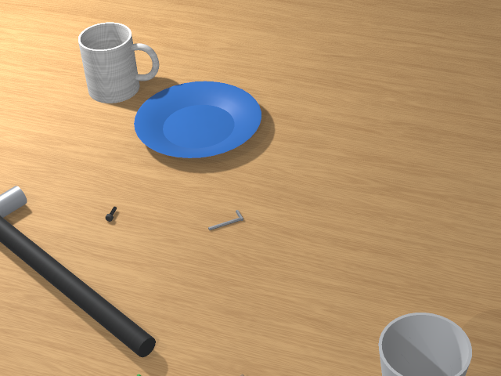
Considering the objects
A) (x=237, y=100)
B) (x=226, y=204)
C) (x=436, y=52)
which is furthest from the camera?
(x=436, y=52)

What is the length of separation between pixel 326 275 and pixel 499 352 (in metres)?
0.22

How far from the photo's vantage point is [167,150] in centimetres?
126.4

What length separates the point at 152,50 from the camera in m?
1.35

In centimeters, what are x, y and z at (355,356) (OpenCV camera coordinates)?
(11.3, 18.1, 100.4)

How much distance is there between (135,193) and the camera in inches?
48.21

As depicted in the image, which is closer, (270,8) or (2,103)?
(2,103)

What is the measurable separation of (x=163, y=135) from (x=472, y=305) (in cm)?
49.8

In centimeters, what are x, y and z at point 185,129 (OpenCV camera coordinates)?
(-9.2, -8.2, 131.6)

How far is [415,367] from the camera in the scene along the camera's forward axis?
0.94m

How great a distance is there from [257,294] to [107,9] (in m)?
0.71

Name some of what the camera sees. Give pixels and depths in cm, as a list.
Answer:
- mug (113, 64): 133.8 cm

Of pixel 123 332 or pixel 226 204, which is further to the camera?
pixel 226 204

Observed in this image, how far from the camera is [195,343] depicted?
1.03 m

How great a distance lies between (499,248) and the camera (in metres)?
1.11

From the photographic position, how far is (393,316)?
1042 mm

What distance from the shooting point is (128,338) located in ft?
3.31

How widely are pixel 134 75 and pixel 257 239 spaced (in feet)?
1.22
